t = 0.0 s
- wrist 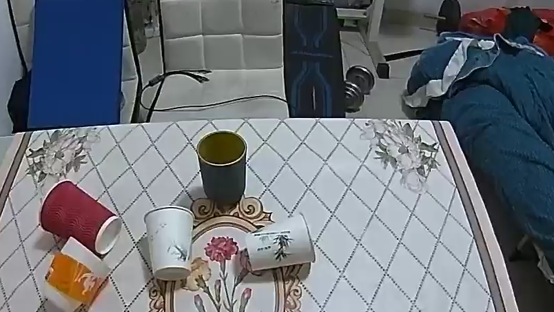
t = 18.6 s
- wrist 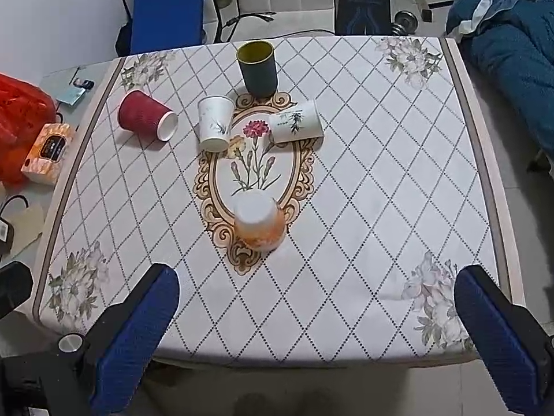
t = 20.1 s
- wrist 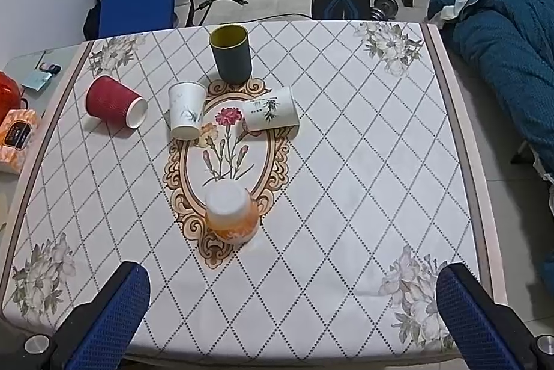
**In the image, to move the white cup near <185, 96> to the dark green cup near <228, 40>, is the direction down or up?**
Up

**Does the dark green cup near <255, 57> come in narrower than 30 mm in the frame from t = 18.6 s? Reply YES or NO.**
NO

